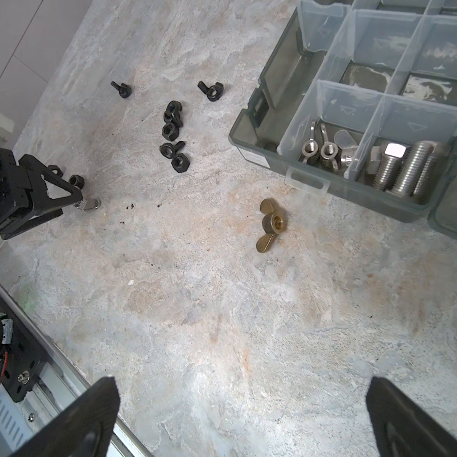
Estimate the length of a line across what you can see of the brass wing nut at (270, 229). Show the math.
Actual span ≈ 4.7 cm
Edges: (269, 247), (274, 202)
Apparent span = √((274 − 269)² + (247 − 202)²) = 45 px
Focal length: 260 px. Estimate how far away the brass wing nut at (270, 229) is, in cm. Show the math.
Distance = focal length × actual span / apparent span = 260 × 4.7 / 45 = 27.2 cm
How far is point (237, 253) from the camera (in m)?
0.30
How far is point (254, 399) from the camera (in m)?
0.26
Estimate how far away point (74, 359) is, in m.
0.35
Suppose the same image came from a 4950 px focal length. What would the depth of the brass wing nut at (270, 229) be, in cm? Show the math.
Distance = focal length × actual span / apparent span = 4950 × 4.7 / 45 = 517.0 cm
